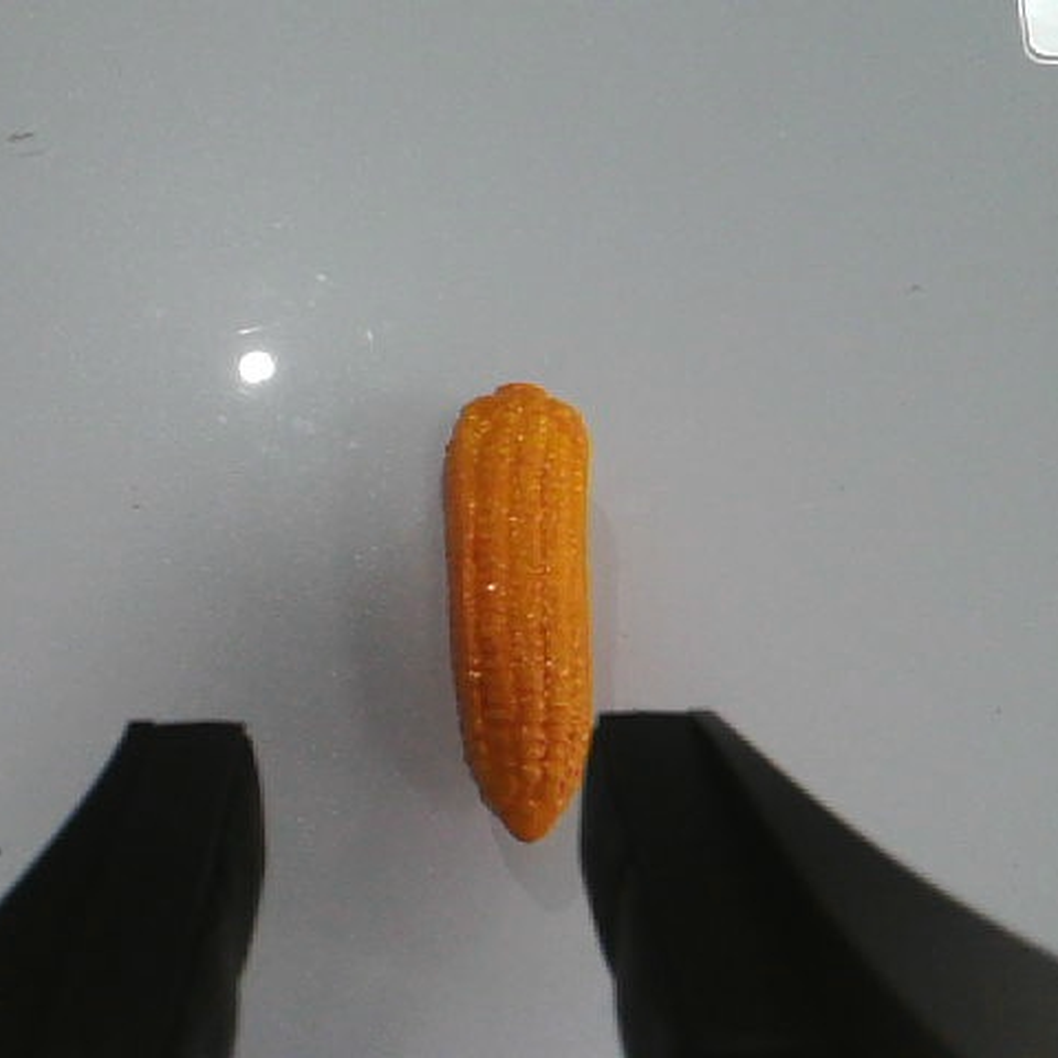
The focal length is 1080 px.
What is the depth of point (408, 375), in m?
0.39
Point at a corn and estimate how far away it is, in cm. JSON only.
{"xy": [519, 450], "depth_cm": 32.8}
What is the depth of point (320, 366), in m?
0.40
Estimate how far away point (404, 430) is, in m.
0.38
